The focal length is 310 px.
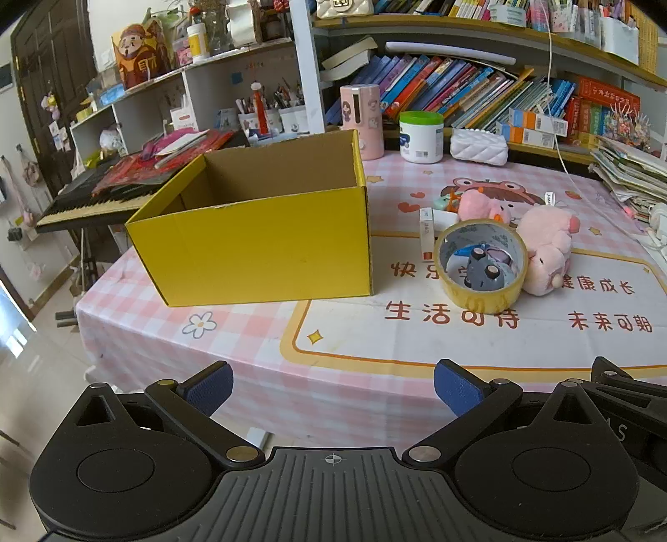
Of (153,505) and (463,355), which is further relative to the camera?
(463,355)

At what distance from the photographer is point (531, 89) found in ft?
1.708

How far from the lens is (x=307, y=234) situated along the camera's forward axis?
0.853 feet

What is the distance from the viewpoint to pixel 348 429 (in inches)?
11.19

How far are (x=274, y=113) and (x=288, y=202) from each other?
0.773 meters

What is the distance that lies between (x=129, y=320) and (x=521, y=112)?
0.834 metres

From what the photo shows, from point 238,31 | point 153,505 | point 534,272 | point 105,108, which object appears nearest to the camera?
point 153,505

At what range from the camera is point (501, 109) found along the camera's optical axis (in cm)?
57.9

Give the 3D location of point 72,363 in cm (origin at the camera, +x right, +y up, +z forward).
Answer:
(-143.3, -41.2, 120.9)

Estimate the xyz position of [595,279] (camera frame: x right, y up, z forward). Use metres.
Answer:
(0.325, 0.010, 0.288)

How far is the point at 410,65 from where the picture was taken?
583 mm

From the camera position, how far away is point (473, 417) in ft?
0.239

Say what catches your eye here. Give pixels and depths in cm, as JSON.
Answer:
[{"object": "pink plush pig", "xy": [546, 254], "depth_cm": 25.7}]

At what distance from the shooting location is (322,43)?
0.593 meters

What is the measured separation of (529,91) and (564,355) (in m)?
0.663

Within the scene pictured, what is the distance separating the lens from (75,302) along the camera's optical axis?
1.152 metres

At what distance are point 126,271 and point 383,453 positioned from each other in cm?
48.5
